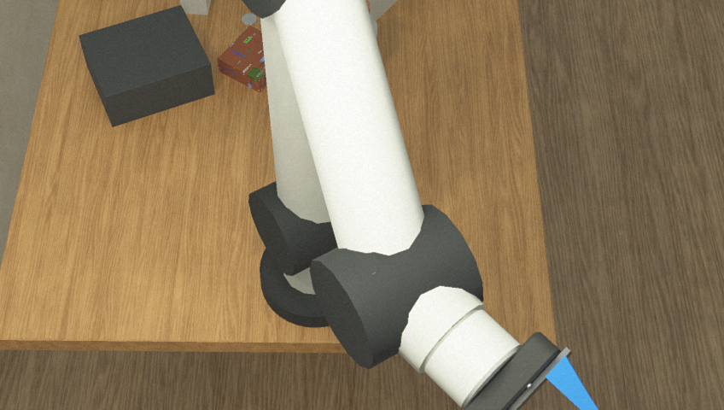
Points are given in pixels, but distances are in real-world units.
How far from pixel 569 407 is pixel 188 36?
1.084 metres

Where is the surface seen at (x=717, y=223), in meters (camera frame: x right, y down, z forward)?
(0.775, 0.040, 2.407)

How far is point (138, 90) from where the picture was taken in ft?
4.950

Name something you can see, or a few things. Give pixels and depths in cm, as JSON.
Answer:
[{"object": "box", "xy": [245, 60], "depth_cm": 158.4}]

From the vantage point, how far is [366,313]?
917 millimetres

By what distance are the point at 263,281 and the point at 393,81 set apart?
39.8cm

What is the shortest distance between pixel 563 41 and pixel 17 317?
1.711 metres

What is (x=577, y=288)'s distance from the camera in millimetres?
2306

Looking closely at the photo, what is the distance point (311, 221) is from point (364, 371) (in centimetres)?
101.0

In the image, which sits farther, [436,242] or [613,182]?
[613,182]

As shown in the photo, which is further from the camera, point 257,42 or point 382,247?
point 257,42

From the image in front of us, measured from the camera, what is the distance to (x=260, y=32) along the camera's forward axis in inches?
63.57

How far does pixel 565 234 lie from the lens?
2382 mm

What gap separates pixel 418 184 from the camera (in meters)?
1.500

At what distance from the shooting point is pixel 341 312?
0.960 metres

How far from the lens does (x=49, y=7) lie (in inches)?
100.66

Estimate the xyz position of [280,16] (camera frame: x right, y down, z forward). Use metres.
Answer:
(-0.069, -0.160, 0.941)

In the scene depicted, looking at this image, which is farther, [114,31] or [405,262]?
[114,31]
